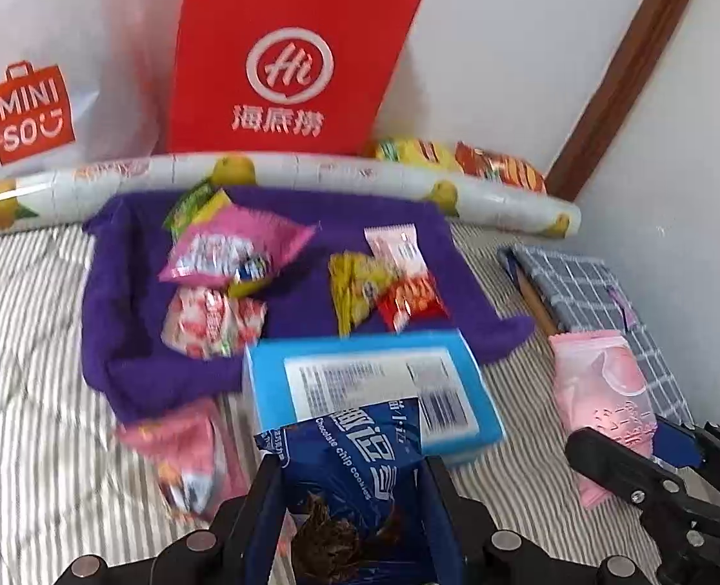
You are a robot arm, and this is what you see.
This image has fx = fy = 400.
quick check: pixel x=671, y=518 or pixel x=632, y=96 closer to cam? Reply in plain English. In this photo, of pixel x=671, y=518 and pixel x=632, y=96, the one closer to the camera is pixel x=671, y=518.
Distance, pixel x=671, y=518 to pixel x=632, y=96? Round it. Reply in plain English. Measured in 3D, the distance from pixel x=671, y=518 to pixel x=632, y=96 is 30 inches.
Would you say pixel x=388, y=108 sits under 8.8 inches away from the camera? No.
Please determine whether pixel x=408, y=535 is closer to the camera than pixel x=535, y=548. No.
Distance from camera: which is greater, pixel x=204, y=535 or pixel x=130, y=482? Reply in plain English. Between pixel x=204, y=535 and pixel x=130, y=482, the more distant from the lens is pixel x=130, y=482.
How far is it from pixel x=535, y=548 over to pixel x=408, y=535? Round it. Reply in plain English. The actual distance between pixel x=535, y=548 and pixel x=408, y=535 is close to 2 inches.
